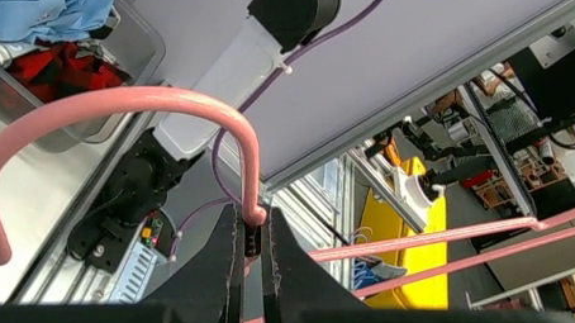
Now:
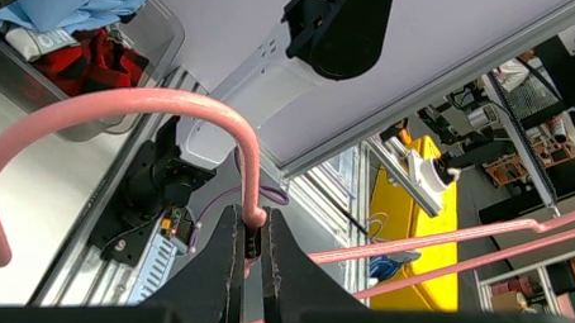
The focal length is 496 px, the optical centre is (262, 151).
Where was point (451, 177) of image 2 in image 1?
[436, 194]
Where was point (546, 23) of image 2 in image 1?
[522, 32]
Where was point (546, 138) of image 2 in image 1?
[534, 160]
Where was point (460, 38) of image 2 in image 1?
[436, 51]
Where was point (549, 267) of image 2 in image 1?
[540, 288]
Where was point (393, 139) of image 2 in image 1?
[378, 156]
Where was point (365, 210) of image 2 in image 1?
[349, 225]
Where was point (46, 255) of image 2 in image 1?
[22, 260]
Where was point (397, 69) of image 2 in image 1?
[379, 81]
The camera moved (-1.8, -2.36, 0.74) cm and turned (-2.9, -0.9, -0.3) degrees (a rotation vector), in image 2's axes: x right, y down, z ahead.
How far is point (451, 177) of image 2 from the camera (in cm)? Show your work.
In image 1: (436, 194)
Lens distortion: small
With the camera's turn undone = (436, 194) rotated by (2.9, 0.9, 0.3) degrees = (444, 170)
Shift in x = 444 - 451 = -7 px, too small to triangulate
Estimated depth: about 147.0 cm
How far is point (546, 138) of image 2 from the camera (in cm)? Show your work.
In image 1: (534, 160)
Lens distortion: small
With the camera's turn undone = (534, 160) rotated by (2.9, 0.9, 0.3) degrees = (544, 136)
Shift in x = 544 - 546 = -2 px, too small to triangulate
Estimated depth: about 536.0 cm
